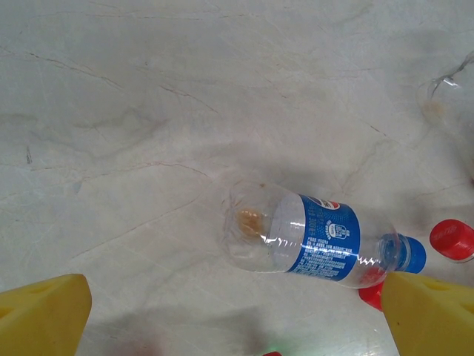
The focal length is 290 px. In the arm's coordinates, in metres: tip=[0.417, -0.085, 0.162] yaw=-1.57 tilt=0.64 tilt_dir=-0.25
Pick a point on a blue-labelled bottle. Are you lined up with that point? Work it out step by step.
Blue-labelled bottle: at (278, 230)
Spot straight below the gripper: (200, 252)
Offset right in the picture ≈ 0.045 m
Offset up in the picture ≈ 0.018 m
Picture right, in the arm's axes = (cos(yaw), sin(yaw)) = (cos(-1.57), sin(-1.57)) = (0.001, -1.000)
Picture up, in the arm's axes = (-sin(yaw), cos(yaw)) = (1.000, 0.001)
Move = offset right * picture right + offset up * picture up = 0.045 * (0.001, -1.000) + 0.018 * (1.000, 0.001) = (0.018, -0.045) m
Goal = tip + move = (0.417, -0.085) + (0.018, -0.045) = (0.435, -0.130) m
Length of the move = sqrt(0.018^2 + (-0.045)^2) = 0.048 m
Lined up (within 0.02 m)? 0.048 >= 0.02, so no
